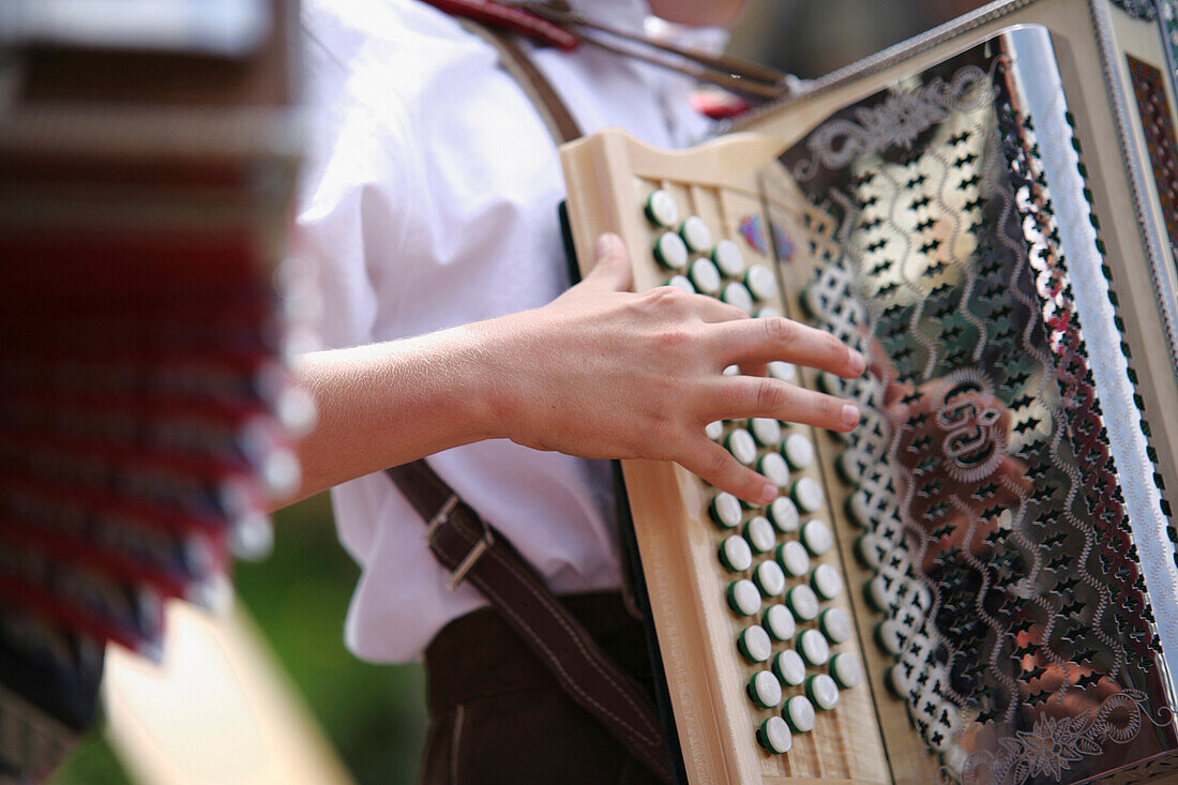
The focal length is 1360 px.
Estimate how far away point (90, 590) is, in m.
0.363
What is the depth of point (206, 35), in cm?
33.4
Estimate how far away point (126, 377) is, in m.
0.355
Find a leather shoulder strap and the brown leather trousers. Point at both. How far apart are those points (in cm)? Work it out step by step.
Leather shoulder strap: at (530, 82), depth ≈ 71.6 cm
Brown leather trousers: at (526, 706), depth ≈ 66.1 cm
Offset across the image ≈ 31.5 cm
Depth offset = 71.6 - 66.1 = 5.5 cm
Distance = √(offset across the image² + depth offset²) = √(31.5² + 5.5²) = 32.0 cm
